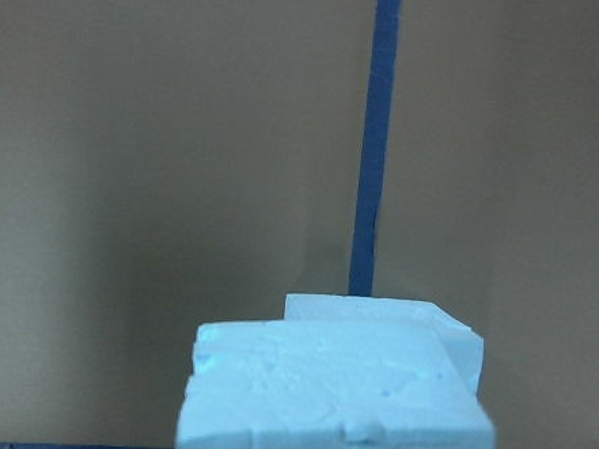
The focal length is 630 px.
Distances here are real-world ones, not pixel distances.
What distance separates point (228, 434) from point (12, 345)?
0.174 m

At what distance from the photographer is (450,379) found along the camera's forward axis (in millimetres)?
132

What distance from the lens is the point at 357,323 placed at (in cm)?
16.3

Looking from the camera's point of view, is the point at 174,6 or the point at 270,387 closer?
the point at 270,387

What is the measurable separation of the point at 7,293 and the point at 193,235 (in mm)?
79

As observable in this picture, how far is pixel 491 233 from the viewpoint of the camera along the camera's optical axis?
26.5cm

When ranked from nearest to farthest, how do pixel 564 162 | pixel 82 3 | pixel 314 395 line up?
pixel 314 395 < pixel 82 3 < pixel 564 162

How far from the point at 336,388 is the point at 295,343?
0.024m

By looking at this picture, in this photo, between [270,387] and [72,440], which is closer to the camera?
[270,387]

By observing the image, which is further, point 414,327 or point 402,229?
point 402,229

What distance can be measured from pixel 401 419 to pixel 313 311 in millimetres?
128

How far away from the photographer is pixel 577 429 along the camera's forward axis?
0.276 metres

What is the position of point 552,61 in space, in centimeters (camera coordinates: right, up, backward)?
(10.2, 6.6, -26.0)

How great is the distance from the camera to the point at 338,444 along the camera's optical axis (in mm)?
116

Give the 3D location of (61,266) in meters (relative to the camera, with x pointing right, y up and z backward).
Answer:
(-0.096, -0.017, -0.251)

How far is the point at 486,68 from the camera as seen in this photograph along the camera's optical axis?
0.258m

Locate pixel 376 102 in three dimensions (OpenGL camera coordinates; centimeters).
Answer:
(3.1, 4.9, -25.6)

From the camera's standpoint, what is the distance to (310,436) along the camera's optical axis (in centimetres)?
11.6

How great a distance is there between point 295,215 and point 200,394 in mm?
137

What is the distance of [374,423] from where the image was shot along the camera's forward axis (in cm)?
11.7

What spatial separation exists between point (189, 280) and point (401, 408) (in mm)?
150

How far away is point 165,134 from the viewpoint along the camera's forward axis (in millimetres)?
250

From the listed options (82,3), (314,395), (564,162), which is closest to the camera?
(314,395)
